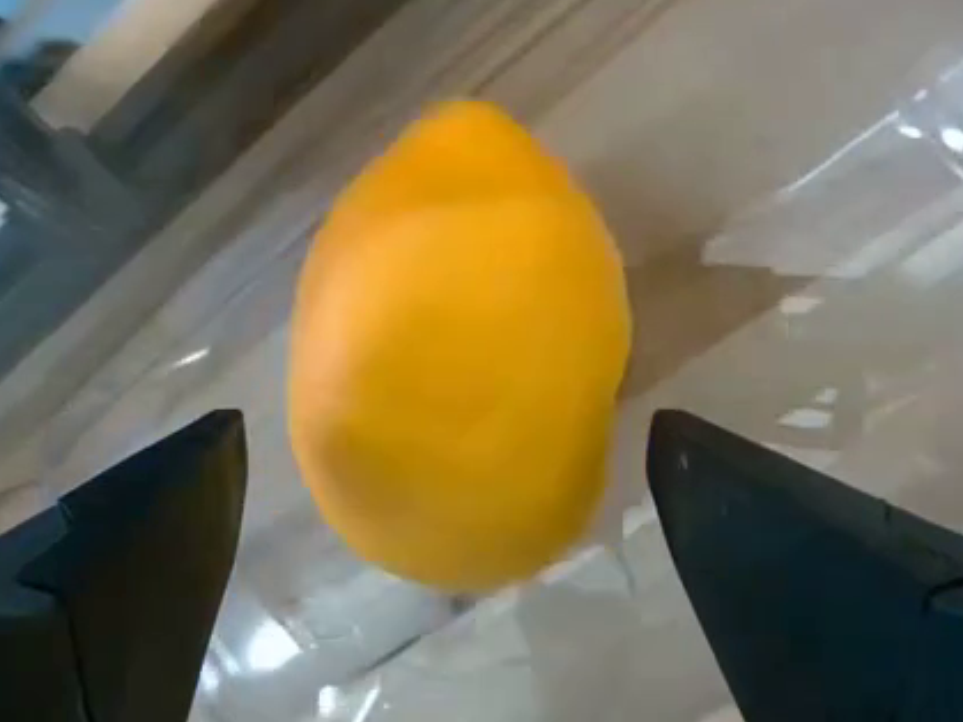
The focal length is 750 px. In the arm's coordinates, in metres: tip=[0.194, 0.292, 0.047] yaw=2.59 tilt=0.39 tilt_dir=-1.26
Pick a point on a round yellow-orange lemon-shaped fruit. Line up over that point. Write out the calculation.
Round yellow-orange lemon-shaped fruit: pixel (458, 362)
Spot straight below the gripper: (457, 449)
Offset right in the picture ≈ 0.001 m
Offset up in the picture ≈ 0.014 m
Picture right, in the arm's axes = (cos(yaw), sin(yaw)) = (cos(2.59), sin(2.59)) = (-0.852, 0.524)
Picture up, in the arm's axes = (-sin(yaw), cos(yaw)) = (-0.524, -0.852)
Move = offset right × picture right + offset up × picture up = 0.001 × (-0.852, 0.524) + 0.014 × (-0.524, -0.852) = (-0.008, -0.011) m
Goal = tip + move = (0.194, 0.292) + (-0.008, -0.011) = (0.186, 0.281) m
Distance to move = √((-0.008)² + (-0.011)²) = 0.014 m
Lined up before moving (within 0.02 m)? 0.014 < 0.02, so yes
